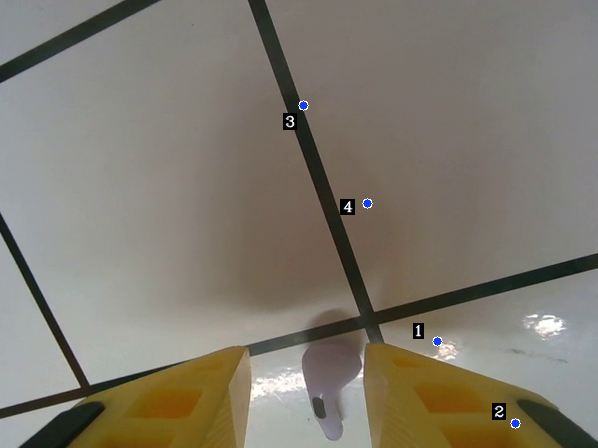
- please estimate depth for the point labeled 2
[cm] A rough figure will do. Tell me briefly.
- Approximately 6 centimetres.
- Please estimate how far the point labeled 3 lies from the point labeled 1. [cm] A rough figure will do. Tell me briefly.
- They're about 7 centimetres apart.
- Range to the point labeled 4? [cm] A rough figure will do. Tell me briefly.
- Somewhere near 10 centimetres.
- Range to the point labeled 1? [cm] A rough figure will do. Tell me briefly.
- About 10 centimetres.
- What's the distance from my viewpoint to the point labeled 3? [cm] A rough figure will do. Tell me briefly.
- Depth: 9 centimetres.
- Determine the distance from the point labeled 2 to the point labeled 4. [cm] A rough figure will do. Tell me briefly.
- I'd say 6 centimetres.
